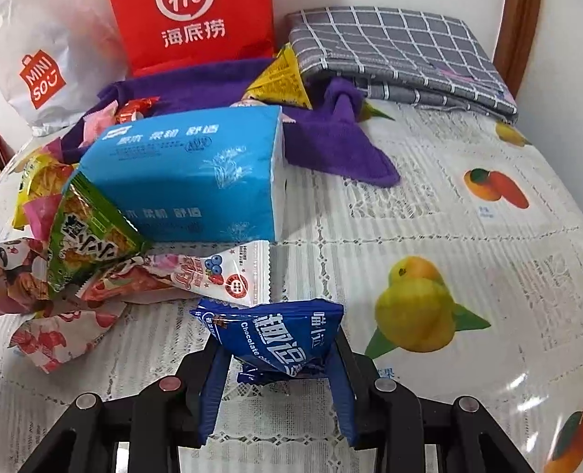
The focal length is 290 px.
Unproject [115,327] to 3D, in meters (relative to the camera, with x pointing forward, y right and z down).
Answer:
(0.148, -0.110, 0.055)

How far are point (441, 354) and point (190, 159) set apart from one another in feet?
0.59

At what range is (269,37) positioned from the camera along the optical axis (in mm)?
336

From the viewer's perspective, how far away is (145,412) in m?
0.06

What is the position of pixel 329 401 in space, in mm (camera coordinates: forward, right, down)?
(121, 19, 79)

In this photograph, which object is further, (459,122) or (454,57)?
(454,57)

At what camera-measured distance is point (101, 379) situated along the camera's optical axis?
12.3 cm

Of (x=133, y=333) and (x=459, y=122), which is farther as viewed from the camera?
(x=459, y=122)

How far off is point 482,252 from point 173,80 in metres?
0.43

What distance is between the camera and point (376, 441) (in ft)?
0.20

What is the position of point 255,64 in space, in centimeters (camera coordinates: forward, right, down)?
(34.6, -4.7, -24.2)

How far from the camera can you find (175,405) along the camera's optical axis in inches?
2.58

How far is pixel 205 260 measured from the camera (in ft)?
0.52

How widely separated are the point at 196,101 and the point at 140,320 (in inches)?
11.43

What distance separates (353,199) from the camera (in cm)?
21.0

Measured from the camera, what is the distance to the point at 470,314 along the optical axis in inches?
5.85

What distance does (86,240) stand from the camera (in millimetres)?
149

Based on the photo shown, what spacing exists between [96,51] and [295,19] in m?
0.32

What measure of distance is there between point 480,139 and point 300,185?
247 mm

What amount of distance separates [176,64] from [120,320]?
0.38 m

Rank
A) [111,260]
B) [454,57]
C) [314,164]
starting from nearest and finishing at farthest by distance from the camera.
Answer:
[111,260]
[314,164]
[454,57]

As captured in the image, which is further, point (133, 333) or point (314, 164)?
point (314, 164)

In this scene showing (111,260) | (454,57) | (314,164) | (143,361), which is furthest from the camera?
(454,57)
